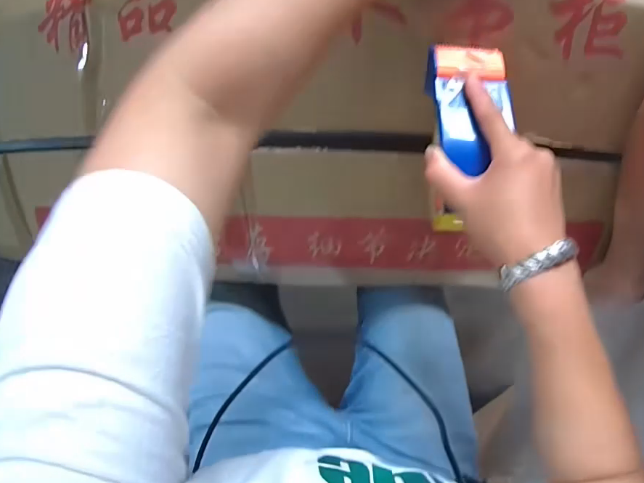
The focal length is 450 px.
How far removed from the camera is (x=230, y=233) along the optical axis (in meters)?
0.501

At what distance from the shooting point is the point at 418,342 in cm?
53.7

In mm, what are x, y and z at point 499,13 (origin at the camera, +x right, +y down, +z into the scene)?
(139, -197, 325)

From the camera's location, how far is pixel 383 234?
1.549ft

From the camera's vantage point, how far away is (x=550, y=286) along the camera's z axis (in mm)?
263

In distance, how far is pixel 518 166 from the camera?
272 mm

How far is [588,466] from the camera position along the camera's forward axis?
26.2cm

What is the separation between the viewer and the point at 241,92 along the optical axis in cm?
22.8

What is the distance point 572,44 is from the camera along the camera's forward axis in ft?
1.063

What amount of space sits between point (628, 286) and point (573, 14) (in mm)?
324

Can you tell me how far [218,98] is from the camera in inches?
8.64

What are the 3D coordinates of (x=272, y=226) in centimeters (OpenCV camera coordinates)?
(-5.4, -1.5, 48.4)

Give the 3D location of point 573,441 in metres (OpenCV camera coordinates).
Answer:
(0.171, 0.152, 0.266)
